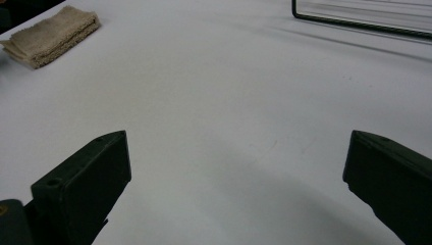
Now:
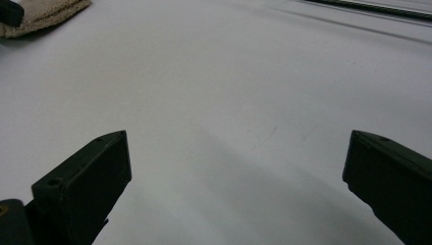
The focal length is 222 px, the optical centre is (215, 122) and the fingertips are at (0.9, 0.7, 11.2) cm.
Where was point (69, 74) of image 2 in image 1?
[80, 92]
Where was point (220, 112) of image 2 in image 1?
[223, 127]
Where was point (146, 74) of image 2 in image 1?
[152, 91]
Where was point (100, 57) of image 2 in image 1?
[109, 75]
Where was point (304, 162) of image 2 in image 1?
[303, 174]
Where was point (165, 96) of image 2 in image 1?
[171, 112]
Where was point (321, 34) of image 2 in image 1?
[318, 51]
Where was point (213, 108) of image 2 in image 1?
[216, 123]
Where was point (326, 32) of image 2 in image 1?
[323, 49]
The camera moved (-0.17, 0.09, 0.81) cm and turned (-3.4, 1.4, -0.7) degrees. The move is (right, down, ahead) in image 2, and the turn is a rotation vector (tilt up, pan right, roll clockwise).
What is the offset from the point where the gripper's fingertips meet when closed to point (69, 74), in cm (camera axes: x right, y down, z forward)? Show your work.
Same point in image 1: (80, 92)
Lens distortion: small
With the camera's turn undone = (80, 92) rotated by (3.4, -1.4, 0.7) degrees = (71, 76)
Parallax in x = 71 - 69 = 2 px, too small to triangulate
Estimated depth ≈ 24.3 cm
Right of the camera = (x - centre x) × depth / focal length = (69 - 215) × 24.3 / 222 = -16.0 cm
Down from the camera = (y - centre y) × depth / focal length = (74 - 122) × 24.3 / 222 = -5.3 cm
From the fingertips = (right, down, depth) - fingertips = (-16.0, -5.3, 24.3) - (0.9, 0.7, 11.2) = (-16.9, -6.0, 13.1) cm
Would the fingertips close on that exact spot? no
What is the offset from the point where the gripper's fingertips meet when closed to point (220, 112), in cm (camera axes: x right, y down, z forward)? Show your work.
Same point in image 1: (223, 127)
Lens distortion: small
With the camera's turn undone = (223, 127) rotated by (3.4, -1.4, 0.7) degrees = (218, 114)
Parallax in x = 218 - 220 = -2 px, too small to triangulate
Estimated depth ≈ 16.5 cm
Right of the camera = (x - centre x) × depth / focal length = (220 - 215) × 16.5 / 222 = 0.4 cm
Down from the camera = (y - centre y) × depth / focal length = (112 - 122) × 16.5 / 222 = -0.7 cm
From the fingertips = (right, down, depth) - fingertips = (0.4, -0.7, 16.5) - (0.9, 0.7, 11.2) = (-0.5, -1.4, 5.3) cm
Would the fingertips close on that exact spot? no
